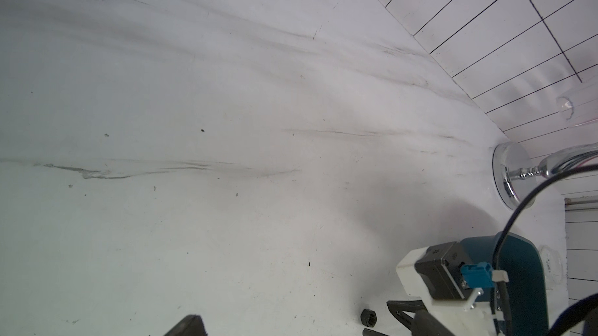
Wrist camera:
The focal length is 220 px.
The black nut is positioned to the gripper's right.
In the gripper's forward direction, the gap from the tips to the black nut measures 12.2 centimeters.
